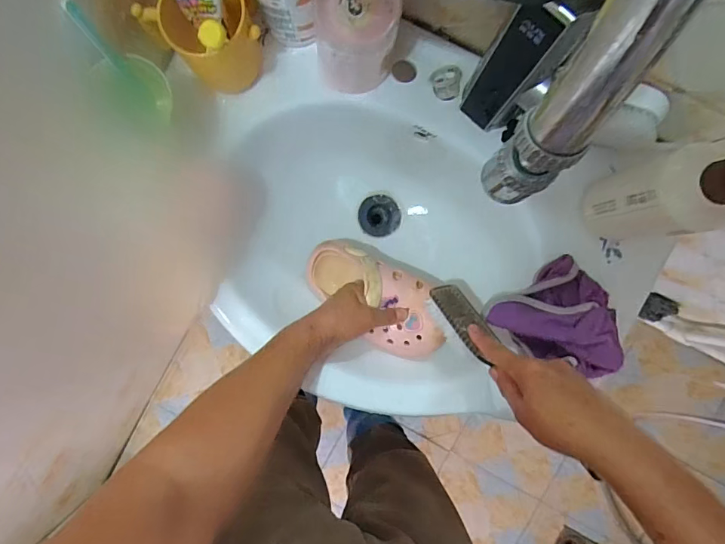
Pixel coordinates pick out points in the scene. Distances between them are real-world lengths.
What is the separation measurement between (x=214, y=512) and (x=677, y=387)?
4.737 ft

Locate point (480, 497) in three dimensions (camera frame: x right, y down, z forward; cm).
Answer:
(33.2, 65.1, 131.3)

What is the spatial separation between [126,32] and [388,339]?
42.7 centimetres

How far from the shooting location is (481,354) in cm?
45.9

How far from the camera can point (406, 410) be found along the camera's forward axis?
527 millimetres

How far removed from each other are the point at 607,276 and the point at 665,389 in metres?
1.080

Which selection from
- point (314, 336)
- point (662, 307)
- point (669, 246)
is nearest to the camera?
point (314, 336)

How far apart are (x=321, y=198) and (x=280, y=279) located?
0.129 metres

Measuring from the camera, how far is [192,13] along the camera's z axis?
0.401 meters

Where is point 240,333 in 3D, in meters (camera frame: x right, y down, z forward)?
(-0.142, 0.072, 0.495)

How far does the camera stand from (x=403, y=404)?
1.726 feet

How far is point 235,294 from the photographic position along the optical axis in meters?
0.502

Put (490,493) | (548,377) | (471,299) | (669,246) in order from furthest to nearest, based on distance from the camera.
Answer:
(490,493), (471,299), (669,246), (548,377)

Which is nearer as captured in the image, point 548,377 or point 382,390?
point 548,377

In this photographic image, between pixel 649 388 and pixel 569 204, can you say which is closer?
pixel 569 204

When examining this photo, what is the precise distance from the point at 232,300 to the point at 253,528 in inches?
9.80

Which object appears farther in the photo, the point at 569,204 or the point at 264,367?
the point at 569,204

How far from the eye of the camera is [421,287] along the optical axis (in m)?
0.538

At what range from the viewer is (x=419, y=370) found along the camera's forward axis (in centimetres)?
53.2

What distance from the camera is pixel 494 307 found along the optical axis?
51.8cm

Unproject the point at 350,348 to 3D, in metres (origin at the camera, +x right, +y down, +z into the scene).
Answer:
(-0.017, 0.091, 0.523)

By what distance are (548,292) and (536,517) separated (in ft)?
3.593

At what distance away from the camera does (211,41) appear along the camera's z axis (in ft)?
1.210
